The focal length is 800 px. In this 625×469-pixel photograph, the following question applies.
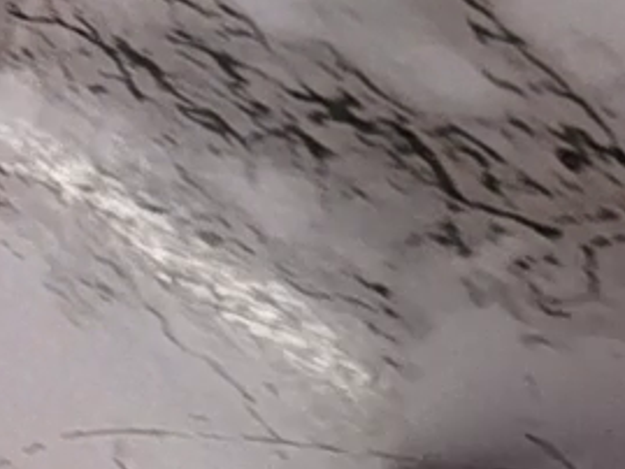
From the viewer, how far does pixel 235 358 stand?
0.339 feet

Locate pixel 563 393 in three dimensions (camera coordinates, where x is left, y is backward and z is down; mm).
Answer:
(-29, -90, 19)

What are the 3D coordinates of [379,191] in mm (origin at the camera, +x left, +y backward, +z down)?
(-8, -90, -5)

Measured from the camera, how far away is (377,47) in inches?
3.38

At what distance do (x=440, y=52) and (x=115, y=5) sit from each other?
4.1 centimetres

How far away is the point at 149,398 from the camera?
0.361 ft

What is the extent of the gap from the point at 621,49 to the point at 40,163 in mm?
75

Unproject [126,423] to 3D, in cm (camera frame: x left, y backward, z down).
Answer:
(2.7, -11.3, 2.7)

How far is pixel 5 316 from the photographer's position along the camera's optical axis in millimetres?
115

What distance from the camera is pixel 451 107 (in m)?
0.085

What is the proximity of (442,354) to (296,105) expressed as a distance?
0.111 feet

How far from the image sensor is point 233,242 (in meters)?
0.098

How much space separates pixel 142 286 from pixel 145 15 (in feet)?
0.114

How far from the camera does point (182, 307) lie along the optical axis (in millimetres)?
104

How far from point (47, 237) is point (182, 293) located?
22mm

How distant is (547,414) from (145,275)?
5.4 centimetres

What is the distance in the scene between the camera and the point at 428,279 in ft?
0.301

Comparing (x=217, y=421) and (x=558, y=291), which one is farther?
(x=217, y=421)

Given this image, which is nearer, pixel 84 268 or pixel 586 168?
pixel 586 168

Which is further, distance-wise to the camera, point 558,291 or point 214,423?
point 214,423

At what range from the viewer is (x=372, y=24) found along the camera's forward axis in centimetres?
8.5
